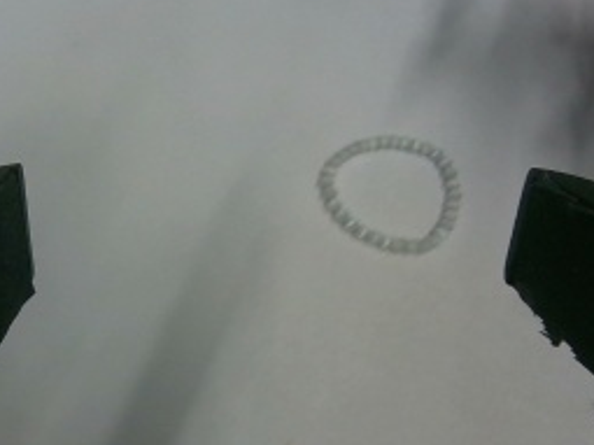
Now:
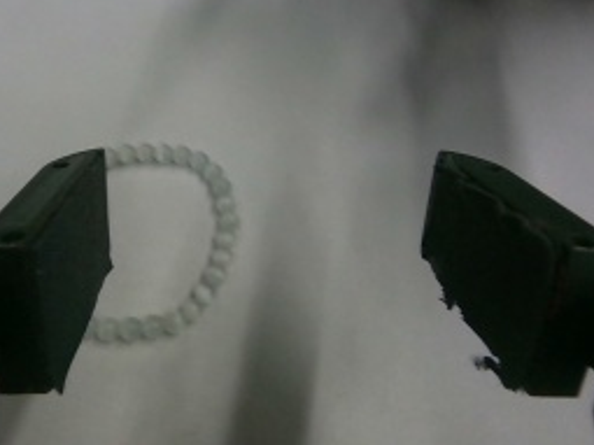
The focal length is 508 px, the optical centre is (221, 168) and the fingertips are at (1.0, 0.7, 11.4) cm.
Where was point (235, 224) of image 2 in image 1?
[459, 197]
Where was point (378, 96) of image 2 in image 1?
[550, 131]
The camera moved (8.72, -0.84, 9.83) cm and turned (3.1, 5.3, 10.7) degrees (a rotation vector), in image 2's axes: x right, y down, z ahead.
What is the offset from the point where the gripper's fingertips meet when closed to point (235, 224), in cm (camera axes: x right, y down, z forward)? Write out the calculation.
In image 1: (459, 197)
Lens distortion: small
With the camera's turn undone = (459, 197) rotated by (-3.1, -5.3, -10.7) degrees = (408, 184)
Shift in x = 408 - 235 = 173 px
Pixels from centre = 408 - 221 = 187 px
Depth = (focal length * move right - pixels from centre * move ahead) / shift = (508 * 8.72 - 187 * 9.83) / 173 = (4429.76 - 1838.21) / 173 = 2591.55 / 173 = 15.0 cm
Right of the camera = (x - centre x) * depth / focal length = (235 - 221) * 15.0 / 508 = 0.4 cm
Down from the camera = (y - centre y) * depth / focal length = (224 - 168) * 15.0 / 508 = 1.7 cm
From the fingertips = (right, down, depth) - fingertips = (0.4, 1.7, 15.0) - (1.0, 0.7, 11.4) = (-0.6, 1.0, 3.6) cm
Would closing now pinch that exact spot? no
